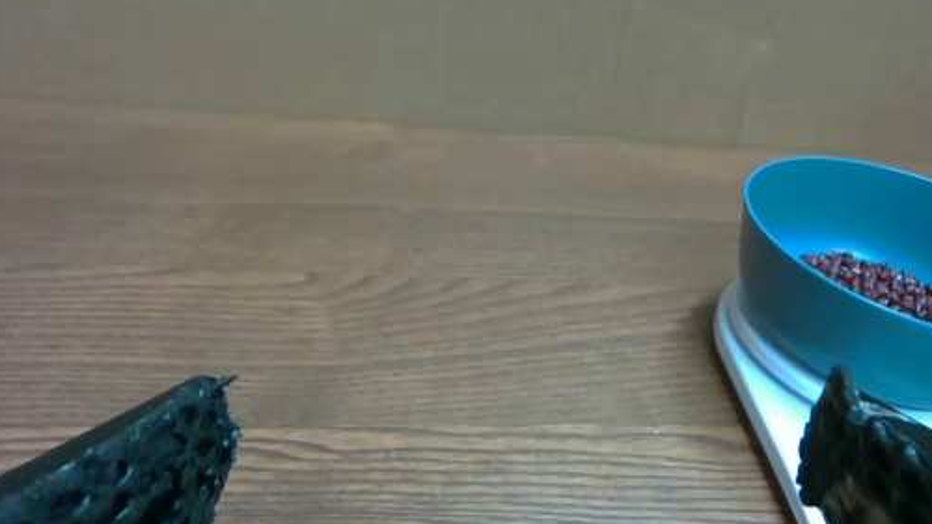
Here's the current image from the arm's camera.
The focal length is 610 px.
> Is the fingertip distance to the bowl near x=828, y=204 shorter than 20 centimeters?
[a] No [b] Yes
a
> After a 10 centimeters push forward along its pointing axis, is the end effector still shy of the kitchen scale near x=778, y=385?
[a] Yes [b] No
a
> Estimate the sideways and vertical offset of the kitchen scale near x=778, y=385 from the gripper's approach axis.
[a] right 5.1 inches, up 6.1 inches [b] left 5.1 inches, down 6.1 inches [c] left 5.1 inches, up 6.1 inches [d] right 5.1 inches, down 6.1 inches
d
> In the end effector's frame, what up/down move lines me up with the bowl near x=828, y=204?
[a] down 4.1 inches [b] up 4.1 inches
a
